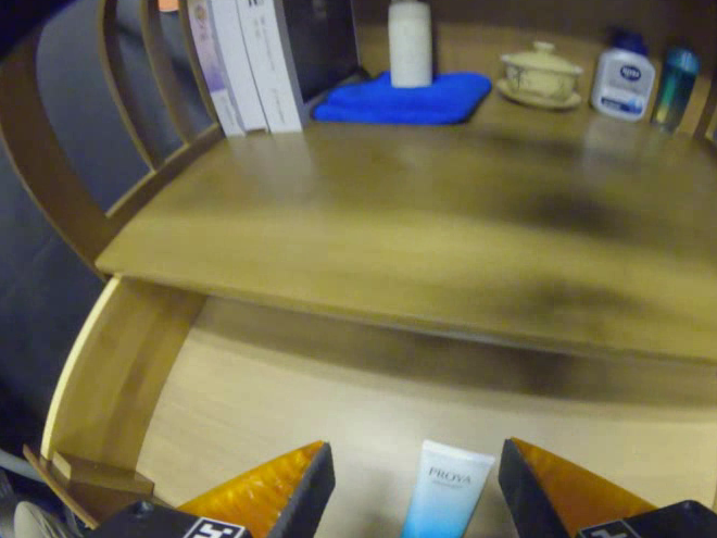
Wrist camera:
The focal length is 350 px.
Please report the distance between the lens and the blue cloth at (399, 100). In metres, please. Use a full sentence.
The blue cloth at (399, 100) lies at roughly 0.27 m from the camera.
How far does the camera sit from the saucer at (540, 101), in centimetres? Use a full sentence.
Measured from the camera, the saucer at (540, 101) is 27 cm away.
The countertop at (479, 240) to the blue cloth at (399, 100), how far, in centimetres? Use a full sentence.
Measured in 3D, the distance from the countertop at (479, 240) to the blue cloth at (399, 100) is 19 cm.
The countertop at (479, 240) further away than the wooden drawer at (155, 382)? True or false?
false
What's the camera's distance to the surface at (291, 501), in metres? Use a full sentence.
Relative to the camera, the surface at (291, 501) sits at a depth of 0.09 m.
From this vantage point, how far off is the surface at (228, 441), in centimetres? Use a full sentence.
In camera coordinates, the surface at (228, 441) has a depth of 22 cm.
